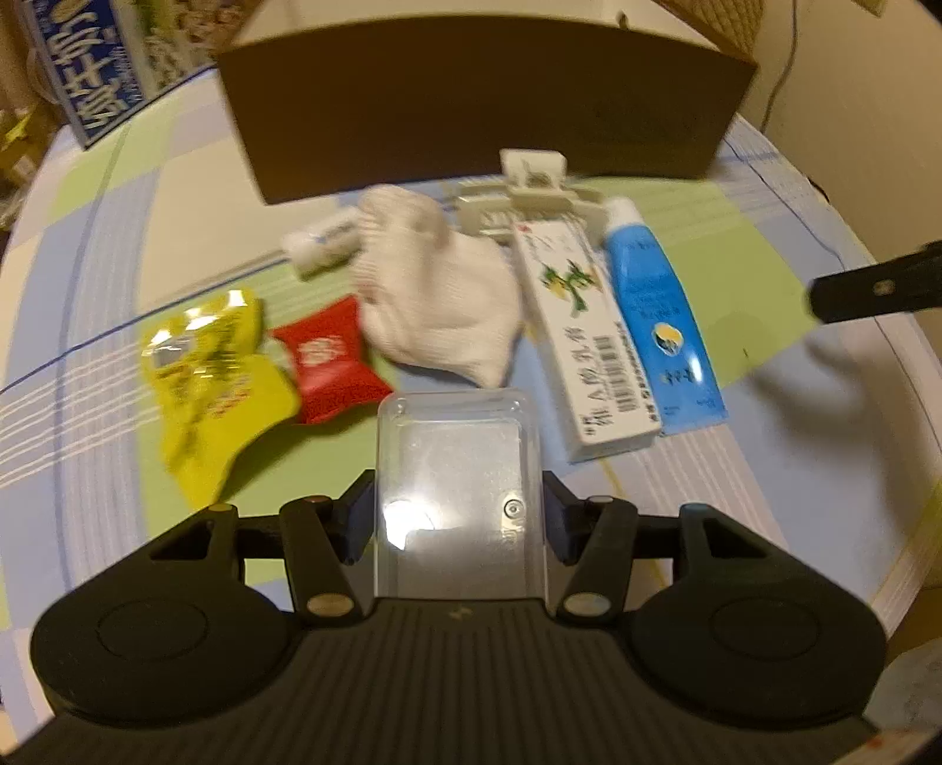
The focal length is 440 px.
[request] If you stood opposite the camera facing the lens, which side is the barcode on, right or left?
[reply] left
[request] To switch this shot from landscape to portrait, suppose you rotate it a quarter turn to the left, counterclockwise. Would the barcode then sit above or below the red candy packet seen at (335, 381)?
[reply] above
